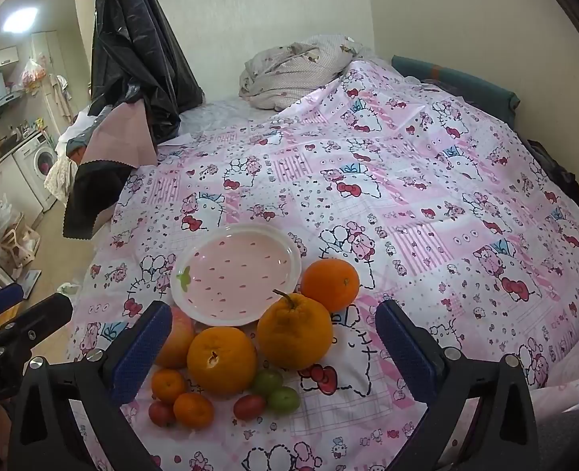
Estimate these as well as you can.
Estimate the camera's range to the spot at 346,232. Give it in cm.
~41.3 cm.

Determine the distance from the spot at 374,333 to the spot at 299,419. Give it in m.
~0.139 m.

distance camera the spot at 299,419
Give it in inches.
~8.2 in.

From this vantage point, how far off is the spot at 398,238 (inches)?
~14.6 in.

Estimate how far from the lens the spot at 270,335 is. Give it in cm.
~23.2 cm.

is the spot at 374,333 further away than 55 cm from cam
No.

